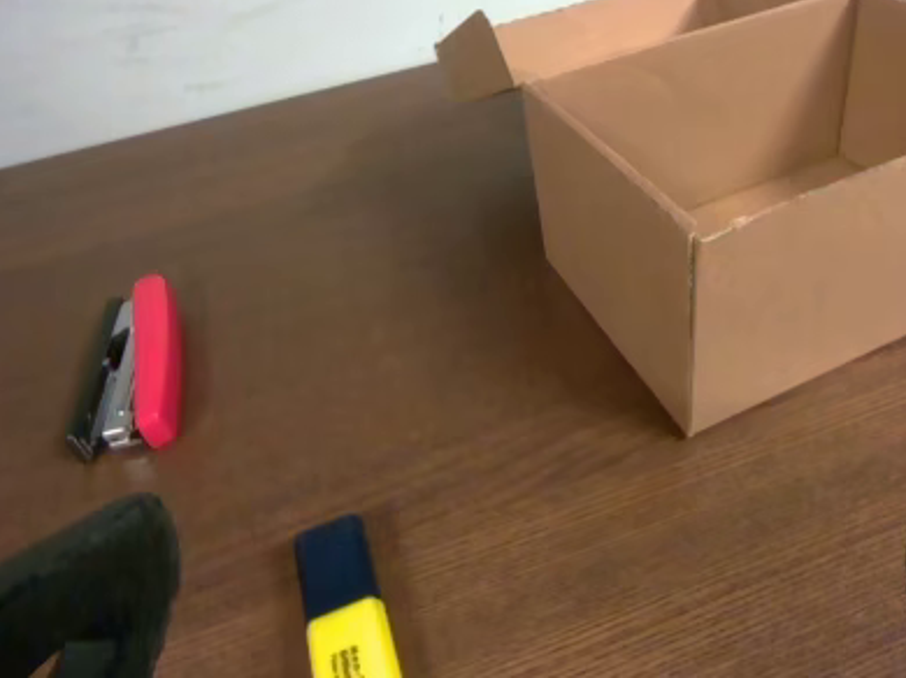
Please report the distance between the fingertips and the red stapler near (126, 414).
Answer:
0.289 m in a straight line.
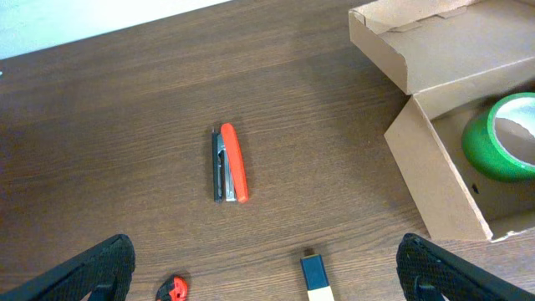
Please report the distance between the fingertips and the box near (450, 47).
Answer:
0.318 m in a straight line.
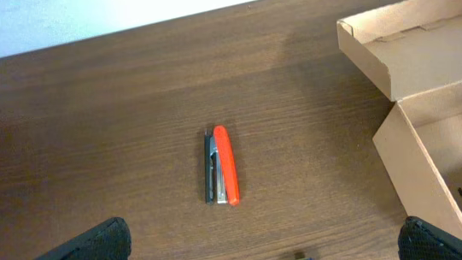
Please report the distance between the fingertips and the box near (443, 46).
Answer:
0.346 m in a straight line.
